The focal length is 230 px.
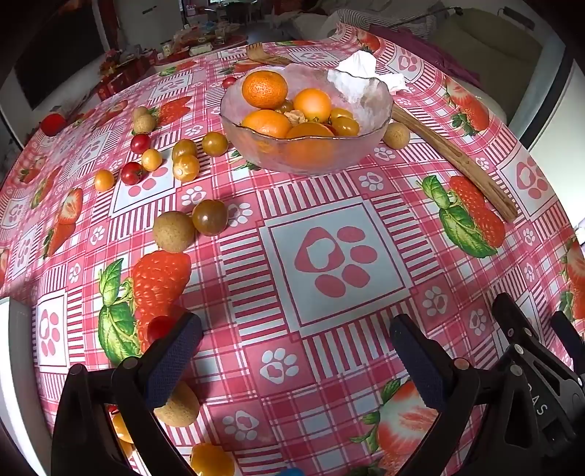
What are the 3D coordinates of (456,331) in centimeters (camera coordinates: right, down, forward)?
(10.1, 5.0, 10.8)

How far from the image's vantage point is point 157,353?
0.068 metres

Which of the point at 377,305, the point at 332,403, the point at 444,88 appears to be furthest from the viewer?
the point at 444,88

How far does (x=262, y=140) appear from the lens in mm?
106

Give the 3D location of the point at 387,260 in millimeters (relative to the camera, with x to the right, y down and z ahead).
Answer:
(56, 6, 127)

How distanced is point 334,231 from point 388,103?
0.335 ft

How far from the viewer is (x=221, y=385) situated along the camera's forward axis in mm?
99

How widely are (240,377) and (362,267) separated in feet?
0.297

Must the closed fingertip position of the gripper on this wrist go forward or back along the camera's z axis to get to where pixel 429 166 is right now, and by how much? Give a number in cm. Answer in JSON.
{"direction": "forward", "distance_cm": 3.0}

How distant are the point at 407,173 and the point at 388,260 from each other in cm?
8.0

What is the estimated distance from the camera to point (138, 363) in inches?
2.38

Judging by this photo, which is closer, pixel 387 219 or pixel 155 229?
pixel 155 229

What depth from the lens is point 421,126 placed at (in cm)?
17.3

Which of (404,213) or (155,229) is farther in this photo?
(404,213)

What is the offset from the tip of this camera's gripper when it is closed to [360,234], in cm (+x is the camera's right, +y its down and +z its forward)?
(4.0, -4.4, 0.3)

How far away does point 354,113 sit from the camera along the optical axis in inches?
6.38

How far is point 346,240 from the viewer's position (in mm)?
133

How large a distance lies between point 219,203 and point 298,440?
13.8 centimetres

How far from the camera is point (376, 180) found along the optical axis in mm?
152

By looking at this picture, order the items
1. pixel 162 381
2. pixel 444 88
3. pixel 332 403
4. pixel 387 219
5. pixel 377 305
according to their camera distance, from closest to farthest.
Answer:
1. pixel 162 381
2. pixel 332 403
3. pixel 377 305
4. pixel 387 219
5. pixel 444 88

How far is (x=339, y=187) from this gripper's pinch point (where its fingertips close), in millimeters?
86

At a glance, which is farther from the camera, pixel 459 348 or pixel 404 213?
pixel 404 213

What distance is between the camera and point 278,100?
0.141 m

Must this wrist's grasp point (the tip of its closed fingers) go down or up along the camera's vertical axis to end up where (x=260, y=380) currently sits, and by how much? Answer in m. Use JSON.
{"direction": "down", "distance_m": 0.032}

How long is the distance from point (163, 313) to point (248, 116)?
0.450 ft

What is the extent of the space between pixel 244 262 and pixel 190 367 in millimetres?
68

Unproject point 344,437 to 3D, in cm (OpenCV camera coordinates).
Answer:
(2.7, 9.9, 8.7)
